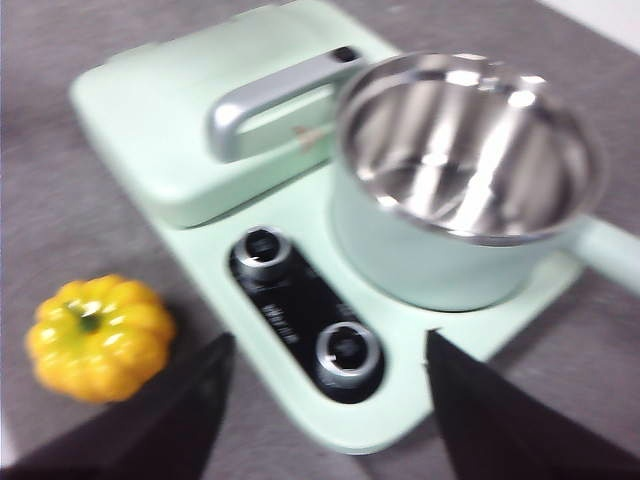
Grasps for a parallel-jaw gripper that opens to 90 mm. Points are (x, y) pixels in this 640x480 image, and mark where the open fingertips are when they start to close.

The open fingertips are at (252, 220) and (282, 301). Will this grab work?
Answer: Yes

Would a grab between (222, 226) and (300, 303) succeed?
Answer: Yes

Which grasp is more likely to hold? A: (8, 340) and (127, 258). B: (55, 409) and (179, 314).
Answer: B

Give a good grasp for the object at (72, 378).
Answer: [[46, 393], [168, 300]]

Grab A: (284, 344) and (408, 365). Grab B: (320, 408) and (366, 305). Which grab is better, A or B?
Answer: A

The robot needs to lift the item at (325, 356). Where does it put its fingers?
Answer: [[301, 345], [391, 375]]

